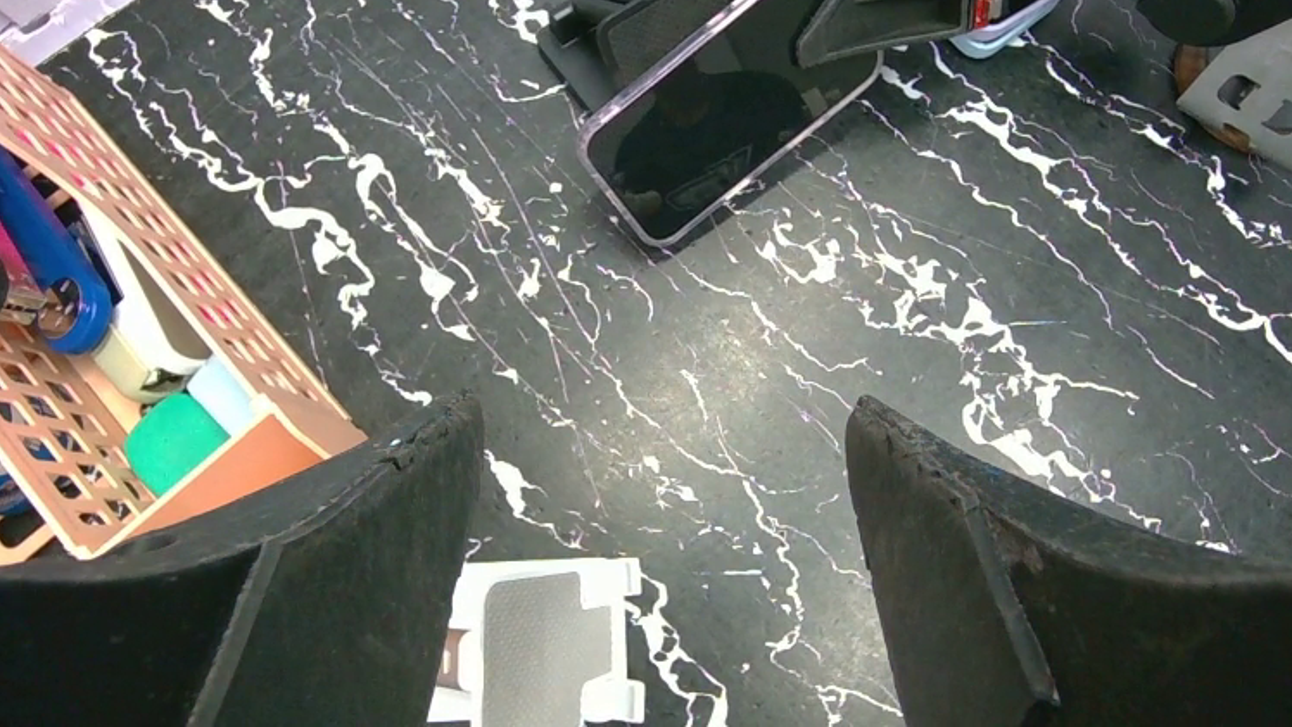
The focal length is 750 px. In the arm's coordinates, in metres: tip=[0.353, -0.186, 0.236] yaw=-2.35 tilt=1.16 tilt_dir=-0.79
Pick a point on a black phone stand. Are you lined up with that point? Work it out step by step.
Black phone stand: at (624, 23)
Spot straight below the gripper: (653, 485)
Offset right in the image ≈ -0.016 m
Offset up in the image ≈ 0.195 m
Image right, in the arm's axes = (cos(yaw), sin(yaw)) = (cos(-2.35), sin(-2.35)) = (-0.703, -0.711)
Image up, in the arm's axes = (-sin(yaw), cos(yaw)) = (0.711, -0.703)
Move = offset right × image right + offset up × image up = -0.016 × (-0.703, -0.711) + 0.195 × (0.711, -0.703) = (0.150, -0.126) m
New position = tip + move = (0.353, -0.186) + (0.150, -0.126) = (0.503, -0.312) m
Length of the move = √(0.150² + (-0.126)²) = 0.196 m
Lined up (within 0.02 m)? 0.196 ≥ 0.02, so no
